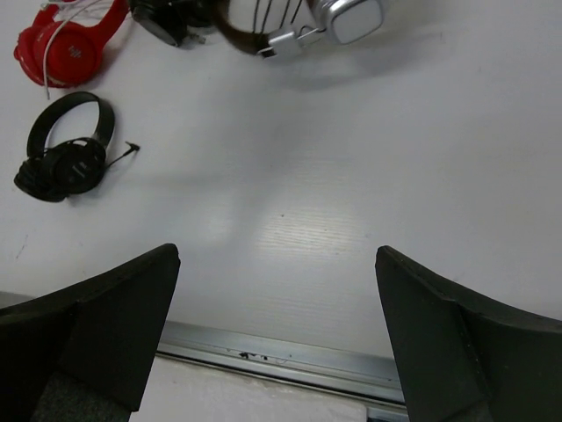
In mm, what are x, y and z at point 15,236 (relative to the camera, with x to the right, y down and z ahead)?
(-434, 44, 541)

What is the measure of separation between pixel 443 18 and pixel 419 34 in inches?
1.13

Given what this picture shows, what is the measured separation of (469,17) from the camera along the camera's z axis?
0.365 meters

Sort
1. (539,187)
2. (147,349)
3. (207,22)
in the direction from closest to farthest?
(147,349) < (539,187) < (207,22)

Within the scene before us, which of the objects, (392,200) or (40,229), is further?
(40,229)

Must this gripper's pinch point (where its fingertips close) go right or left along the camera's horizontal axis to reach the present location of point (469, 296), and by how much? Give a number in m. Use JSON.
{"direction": "right", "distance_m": 0.053}

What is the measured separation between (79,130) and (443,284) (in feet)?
1.926

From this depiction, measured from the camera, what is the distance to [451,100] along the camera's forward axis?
35.6cm

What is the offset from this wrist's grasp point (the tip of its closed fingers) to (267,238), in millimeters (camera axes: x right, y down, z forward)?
(-19, 16, 248)

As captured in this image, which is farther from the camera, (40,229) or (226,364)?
(40,229)

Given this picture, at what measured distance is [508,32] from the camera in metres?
0.349

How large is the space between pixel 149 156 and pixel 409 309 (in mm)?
447

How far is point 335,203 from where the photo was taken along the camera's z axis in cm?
37.8

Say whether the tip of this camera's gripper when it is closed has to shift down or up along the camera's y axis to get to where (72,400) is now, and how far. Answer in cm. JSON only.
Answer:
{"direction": "down", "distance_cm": 2.5}

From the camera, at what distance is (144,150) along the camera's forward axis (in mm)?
481

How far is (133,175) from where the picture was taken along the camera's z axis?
481mm

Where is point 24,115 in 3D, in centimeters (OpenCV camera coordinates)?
(-45.4, -15.9, 58.4)

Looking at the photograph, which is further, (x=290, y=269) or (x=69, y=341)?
(x=290, y=269)

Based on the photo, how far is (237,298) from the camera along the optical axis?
1.303 ft

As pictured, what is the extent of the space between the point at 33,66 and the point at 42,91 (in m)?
0.099

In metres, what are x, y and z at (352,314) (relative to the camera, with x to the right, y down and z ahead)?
(0.065, 0.108, 0.352)

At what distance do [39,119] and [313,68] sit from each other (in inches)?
17.09

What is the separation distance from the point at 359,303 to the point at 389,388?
83 mm

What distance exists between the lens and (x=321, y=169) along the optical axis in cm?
39.0

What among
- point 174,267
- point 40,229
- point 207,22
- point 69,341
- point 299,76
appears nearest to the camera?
point 69,341

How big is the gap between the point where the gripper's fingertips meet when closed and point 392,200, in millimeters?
240

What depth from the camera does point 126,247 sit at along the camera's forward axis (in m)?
0.463
